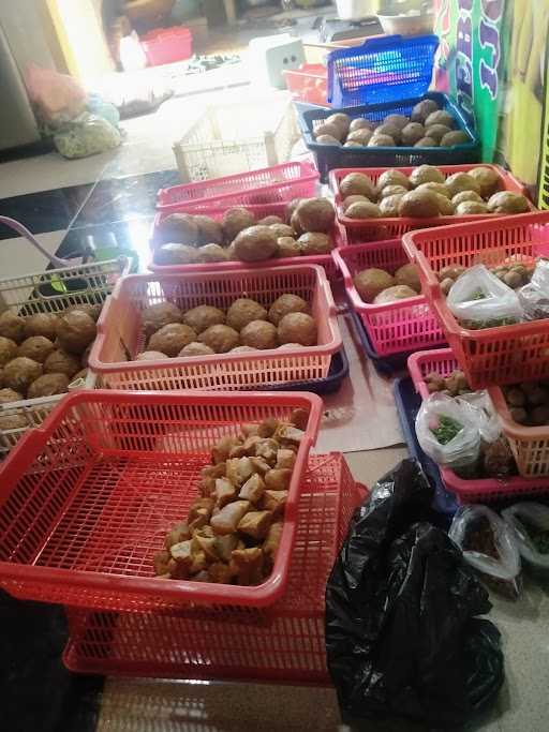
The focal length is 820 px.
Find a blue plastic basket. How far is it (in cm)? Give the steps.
Position in the image: (388, 153)
Edges: (305, 140), (476, 138)
Span in pixels = √((476 - 305)² + (140 - 138)²) = 171 px
Real span ≈ 33.7 cm
Distance from the camera = focal length · real span / span in pixels = 820 · 33.7 / 171 = 161.6 cm
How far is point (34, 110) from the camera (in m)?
2.475
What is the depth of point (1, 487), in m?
1.027
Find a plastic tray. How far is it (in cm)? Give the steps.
Position in the image: (235, 633)
Edges: (72, 670), (359, 498)
Span in pixels = √((359 - 72)² + (670 - 498)²) = 335 px
Real span ≈ 40.8 cm
Distance from the camera = focal length · real span / span in pixels = 820 · 40.8 / 335 = 99.9 cm
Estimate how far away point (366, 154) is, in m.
1.610
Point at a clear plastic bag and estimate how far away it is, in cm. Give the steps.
Position in the image: (489, 548)
Edges: (462, 506), (518, 596)
Span in pixels = √((518 - 462)² + (596 - 506)²) = 106 px
Real span ≈ 13.3 cm
Distance from the camera = focal length · real span / span in pixels = 820 · 13.3 / 106 = 102.9 cm
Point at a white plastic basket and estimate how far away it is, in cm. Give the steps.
Position in the image: (237, 138)
Edges: (176, 161), (294, 117)
Span in pixels = √((294 - 176)² + (161 - 117)²) = 126 px
Real span ≈ 28.7 cm
Distance from the camera = focal length · real span / span in pixels = 820 · 28.7 / 126 = 186.8 cm
